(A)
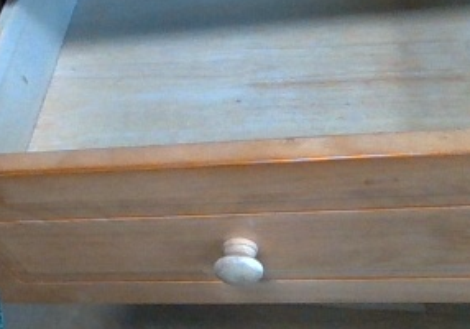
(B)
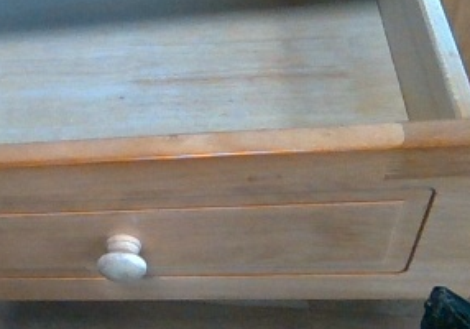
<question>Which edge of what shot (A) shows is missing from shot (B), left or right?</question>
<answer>left</answer>
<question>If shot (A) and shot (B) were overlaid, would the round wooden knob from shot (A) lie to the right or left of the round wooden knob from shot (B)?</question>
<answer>right</answer>
